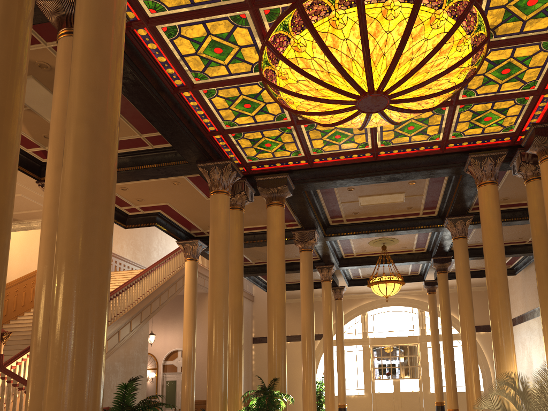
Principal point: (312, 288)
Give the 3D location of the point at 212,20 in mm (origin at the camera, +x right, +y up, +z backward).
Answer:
(-1187, 3111, -5405)

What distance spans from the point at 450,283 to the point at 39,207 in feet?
57.9

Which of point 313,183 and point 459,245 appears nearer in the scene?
point 313,183

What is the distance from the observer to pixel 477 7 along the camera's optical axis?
17.1 feet

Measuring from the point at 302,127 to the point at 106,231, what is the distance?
17.4 feet

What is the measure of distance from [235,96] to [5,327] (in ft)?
34.7

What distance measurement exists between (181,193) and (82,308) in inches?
310

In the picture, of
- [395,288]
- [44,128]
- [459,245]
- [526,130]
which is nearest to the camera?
[44,128]

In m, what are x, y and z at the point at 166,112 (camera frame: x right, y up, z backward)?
(-2.11, 2.54, -6.69)

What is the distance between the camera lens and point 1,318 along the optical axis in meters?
3.31

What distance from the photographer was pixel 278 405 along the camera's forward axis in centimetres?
772

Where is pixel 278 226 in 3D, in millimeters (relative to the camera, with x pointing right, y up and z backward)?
(-637, 1174, -8845)

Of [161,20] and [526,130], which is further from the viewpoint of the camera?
[526,130]

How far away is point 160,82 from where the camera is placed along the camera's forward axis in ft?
20.9

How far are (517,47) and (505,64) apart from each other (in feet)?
1.07

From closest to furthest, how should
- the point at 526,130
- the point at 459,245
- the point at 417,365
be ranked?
the point at 526,130, the point at 459,245, the point at 417,365

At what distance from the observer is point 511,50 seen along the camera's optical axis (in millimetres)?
6101

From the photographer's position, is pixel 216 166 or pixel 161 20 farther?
pixel 216 166

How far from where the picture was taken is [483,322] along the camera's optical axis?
2352 cm

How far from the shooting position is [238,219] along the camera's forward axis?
29.7 feet

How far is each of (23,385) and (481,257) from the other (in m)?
13.6

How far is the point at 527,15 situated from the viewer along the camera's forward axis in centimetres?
550

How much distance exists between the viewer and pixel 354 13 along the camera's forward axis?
16.5 feet
